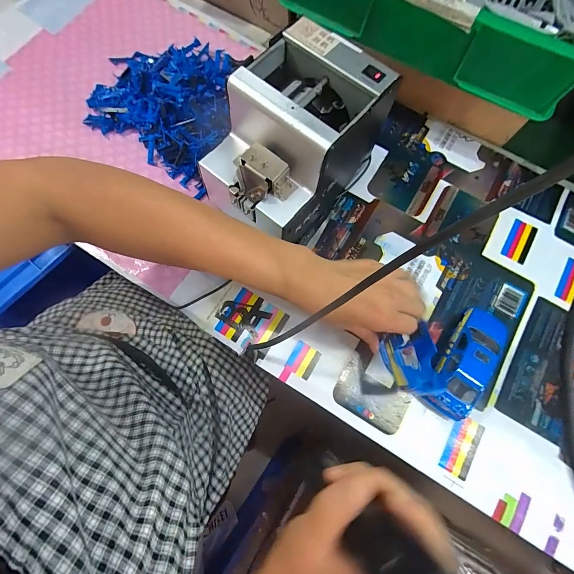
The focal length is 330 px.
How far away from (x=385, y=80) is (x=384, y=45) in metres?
0.164

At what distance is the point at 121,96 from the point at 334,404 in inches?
19.73

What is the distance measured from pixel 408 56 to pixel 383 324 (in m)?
0.392

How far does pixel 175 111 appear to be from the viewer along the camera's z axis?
0.429 metres

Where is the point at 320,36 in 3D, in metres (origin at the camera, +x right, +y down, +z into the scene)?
(0.034, -0.251, 0.331)

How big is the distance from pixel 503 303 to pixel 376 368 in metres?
0.185

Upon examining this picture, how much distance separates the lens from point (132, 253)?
0.977ft

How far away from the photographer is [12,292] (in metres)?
0.659

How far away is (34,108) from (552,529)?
2.692 ft

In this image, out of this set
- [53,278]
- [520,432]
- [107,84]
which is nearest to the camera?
[520,432]

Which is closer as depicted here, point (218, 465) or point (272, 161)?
point (272, 161)

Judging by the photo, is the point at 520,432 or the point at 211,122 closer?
the point at 520,432

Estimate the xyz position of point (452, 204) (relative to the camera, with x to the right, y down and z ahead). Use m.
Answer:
(0.226, -0.113, 0.453)

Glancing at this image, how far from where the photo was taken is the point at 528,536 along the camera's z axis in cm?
33.7

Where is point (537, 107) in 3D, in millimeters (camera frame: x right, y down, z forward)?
(280, -200, 373)

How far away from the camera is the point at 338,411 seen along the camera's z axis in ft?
1.195

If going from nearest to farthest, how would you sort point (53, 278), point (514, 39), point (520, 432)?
1. point (514, 39)
2. point (520, 432)
3. point (53, 278)

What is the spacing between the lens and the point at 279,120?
1.001 ft

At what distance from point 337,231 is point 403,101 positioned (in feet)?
0.736

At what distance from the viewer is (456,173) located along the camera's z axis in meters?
0.470

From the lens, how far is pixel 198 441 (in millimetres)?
441

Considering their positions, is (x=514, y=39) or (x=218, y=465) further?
(x=218, y=465)

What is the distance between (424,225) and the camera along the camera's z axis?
0.439 m
